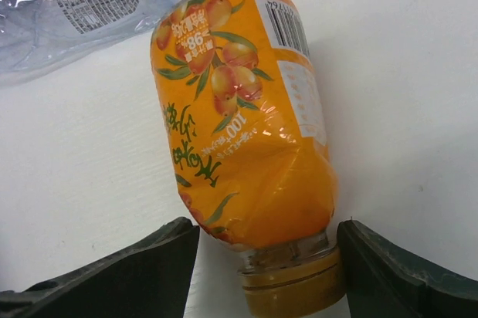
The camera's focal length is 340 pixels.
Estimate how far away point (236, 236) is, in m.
0.11
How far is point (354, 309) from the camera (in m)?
0.12
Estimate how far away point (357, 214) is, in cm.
15.4
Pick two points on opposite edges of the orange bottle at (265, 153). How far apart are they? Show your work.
Physical size ~ 5.6 cm
Edges: (175, 173), (326, 140)
Size in pixels = sqrt((326 - 175)**2 + (173 - 140)**2) = 155 px
